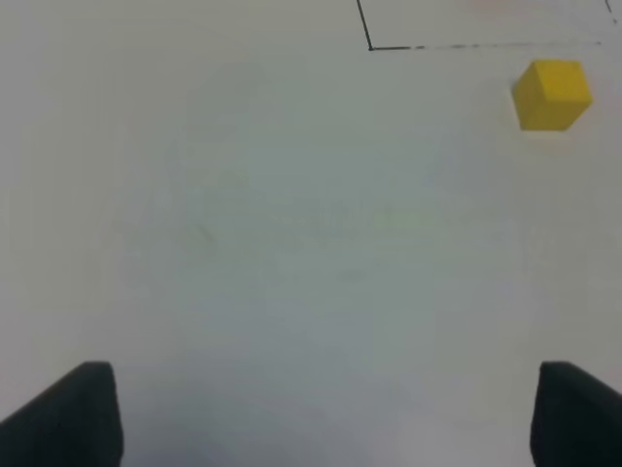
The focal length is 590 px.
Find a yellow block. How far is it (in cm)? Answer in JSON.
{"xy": [551, 94], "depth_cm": 45.0}
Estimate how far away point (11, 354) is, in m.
0.341
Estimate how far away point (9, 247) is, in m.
0.370
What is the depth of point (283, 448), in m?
0.341
